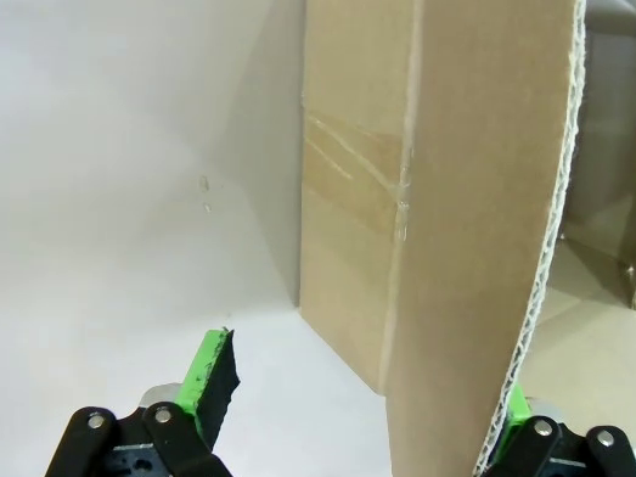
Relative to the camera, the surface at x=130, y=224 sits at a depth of 0.235 metres.
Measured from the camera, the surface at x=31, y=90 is 0.183 metres away.
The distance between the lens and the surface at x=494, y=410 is 0.100 metres.
